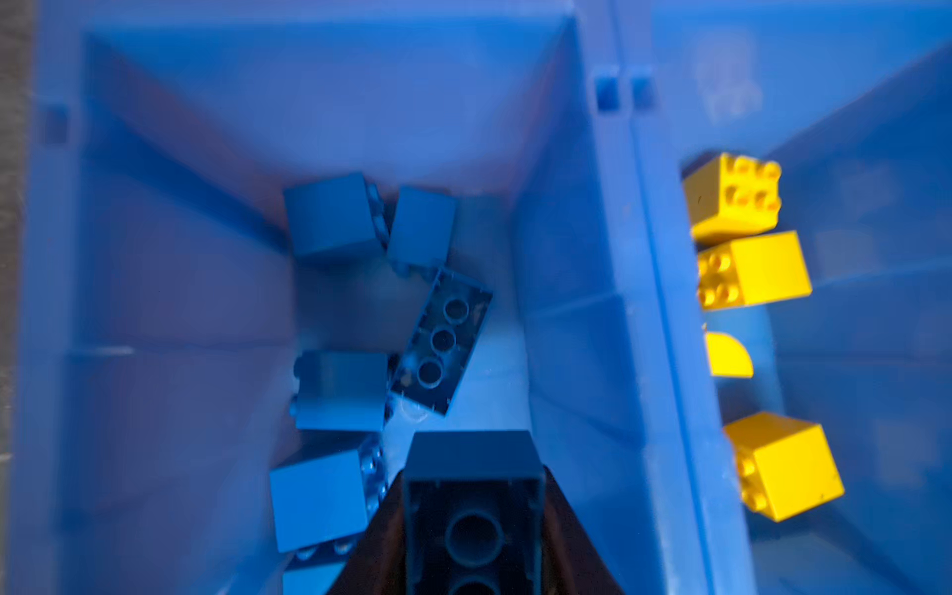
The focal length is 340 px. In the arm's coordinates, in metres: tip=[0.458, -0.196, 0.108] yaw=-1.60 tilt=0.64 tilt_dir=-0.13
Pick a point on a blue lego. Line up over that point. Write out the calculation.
Blue lego: pixel (473, 505)
Where the gripper would land: (469, 488)
Offset right in the picture ≈ -0.001 m
Offset up in the picture ≈ 0.005 m, after correcting for the viewing angle (in raw pixels, the point is below the landing spot)
Picture right, in the arm's axes = (cos(yaw), sin(yaw)) = (cos(-1.60), sin(-1.60)) = (-0.029, -1.000)
Picture up, in the arm's axes = (-sin(yaw), cos(yaw)) = (1.000, -0.029)
Move = offset right × picture right + offset up × picture up = -0.001 × (-0.029, -1.000) + 0.005 × (1.000, -0.029) = (0.005, 0.001) m
Goal = tip + move = (0.458, -0.196) + (0.005, 0.001) = (0.463, -0.195) m
Length of the move = √(0.005² + 0.001²) = 0.005 m
Lined up before moving (within 0.02 m)? 0.005 < 0.02, so yes
